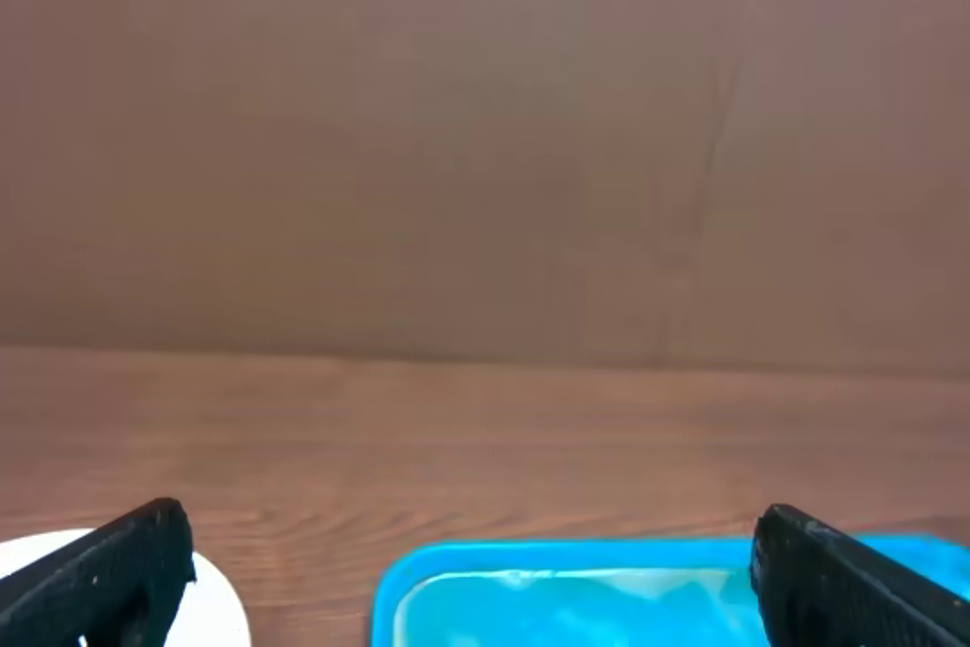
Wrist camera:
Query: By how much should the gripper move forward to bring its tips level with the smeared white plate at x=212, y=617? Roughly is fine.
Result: 124 millimeters.
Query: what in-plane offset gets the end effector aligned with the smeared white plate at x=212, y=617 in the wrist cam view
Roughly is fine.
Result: 130 millimeters left / 186 millimeters down.
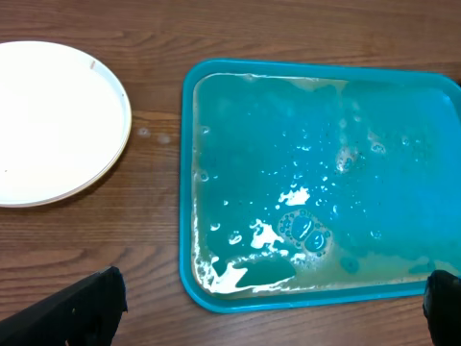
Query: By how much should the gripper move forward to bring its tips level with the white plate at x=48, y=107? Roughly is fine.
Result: 269 millimeters.
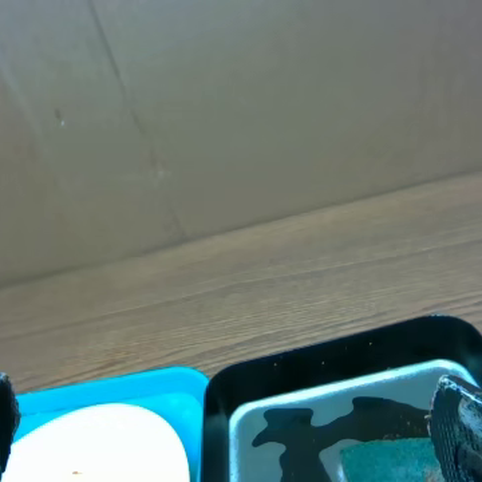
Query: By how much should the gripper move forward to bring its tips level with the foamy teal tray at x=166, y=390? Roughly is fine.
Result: 218 millimeters.
